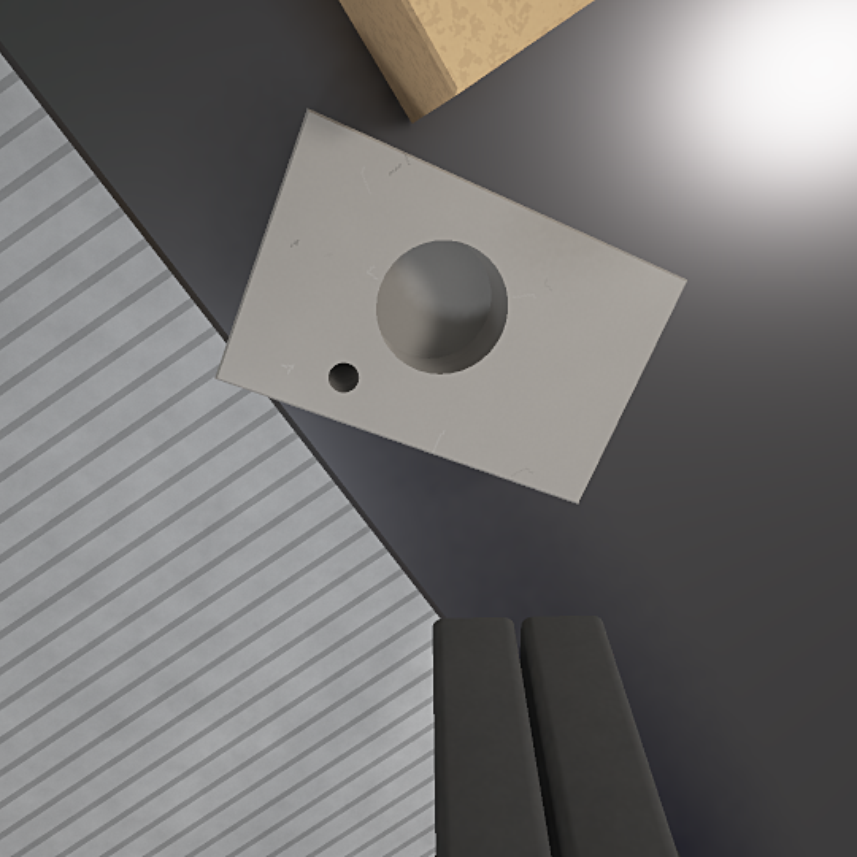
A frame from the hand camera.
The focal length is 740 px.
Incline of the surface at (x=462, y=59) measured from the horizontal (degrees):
0
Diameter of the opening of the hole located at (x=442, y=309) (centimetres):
2.8
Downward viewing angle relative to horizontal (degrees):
70
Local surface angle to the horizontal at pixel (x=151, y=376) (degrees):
0
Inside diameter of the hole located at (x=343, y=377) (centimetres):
0.6
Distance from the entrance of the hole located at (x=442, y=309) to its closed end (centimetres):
1.6
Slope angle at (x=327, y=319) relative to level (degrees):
0
